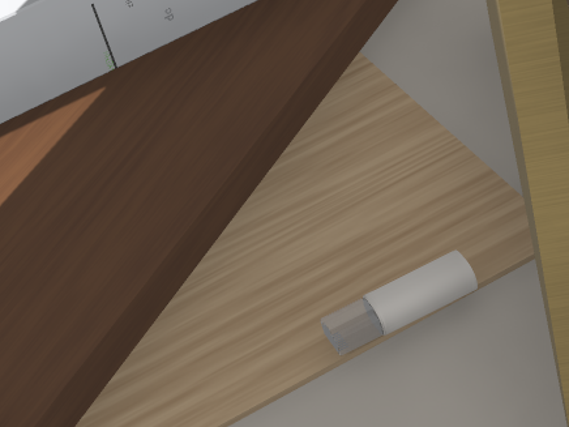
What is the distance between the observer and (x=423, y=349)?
1.498 ft

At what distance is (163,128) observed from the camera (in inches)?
21.30

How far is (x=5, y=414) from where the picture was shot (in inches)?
17.77

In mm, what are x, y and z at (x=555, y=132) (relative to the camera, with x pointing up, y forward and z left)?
(18, 328, -59)

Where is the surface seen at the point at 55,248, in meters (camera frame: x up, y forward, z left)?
(-0.012, 0.505, 0.078)

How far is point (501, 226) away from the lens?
48.5 centimetres

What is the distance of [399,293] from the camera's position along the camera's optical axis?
0.457 meters

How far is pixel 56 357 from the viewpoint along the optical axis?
18.31 inches

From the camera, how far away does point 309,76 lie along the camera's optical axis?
54.6cm

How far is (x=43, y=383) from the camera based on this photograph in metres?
0.458

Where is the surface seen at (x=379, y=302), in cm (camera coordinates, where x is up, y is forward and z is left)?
(-2.7, 45.6, -2.9)

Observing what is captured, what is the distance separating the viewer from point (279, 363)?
0.463 m
